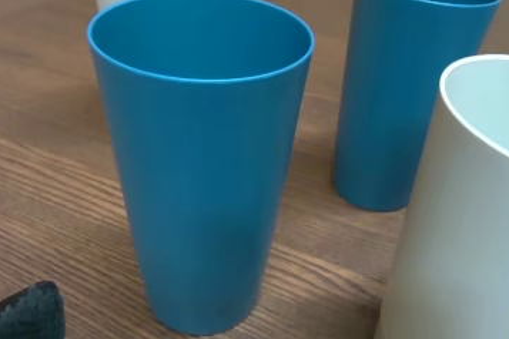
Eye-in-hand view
[request] Which way is the blue cup located at 203,53 from the hand, and how far along each of the hand's axes in m?
[reply] 0.047 m left, 0.009 m up and 0.161 m forward in the hand's frame.
